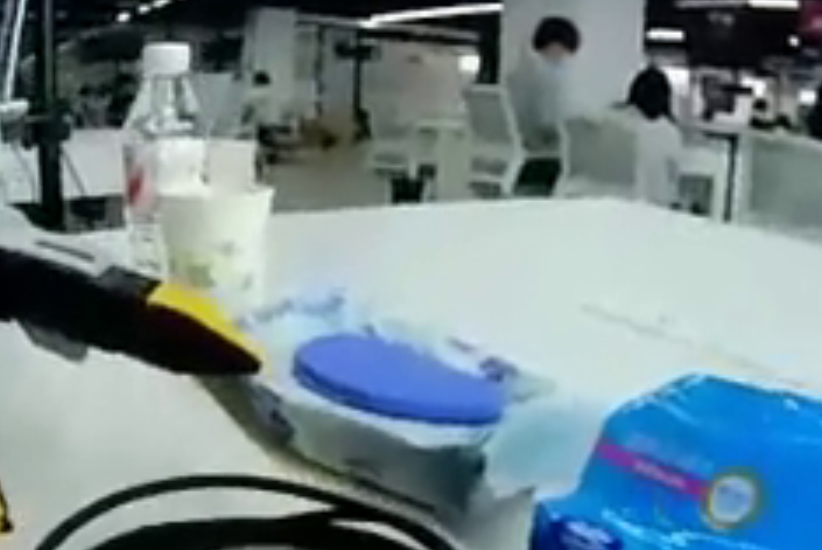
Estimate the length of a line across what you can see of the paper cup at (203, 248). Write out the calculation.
Real size ≈ 5.9 cm
Opposite edges: (166, 248), (264, 248)
Size in the image = 264 - 166 = 98 px
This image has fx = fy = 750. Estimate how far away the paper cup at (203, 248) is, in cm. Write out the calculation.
Depth = focal length · real size / size in the image = 750 · 5.9 / 98 = 45.2 cm
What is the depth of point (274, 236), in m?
0.754
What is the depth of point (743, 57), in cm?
319.2
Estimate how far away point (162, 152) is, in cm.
47.3
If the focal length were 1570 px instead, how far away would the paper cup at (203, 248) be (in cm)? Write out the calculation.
Depth = focal length · real size / size in the image = 1570 · 5.9 / 98 = 94.5 cm
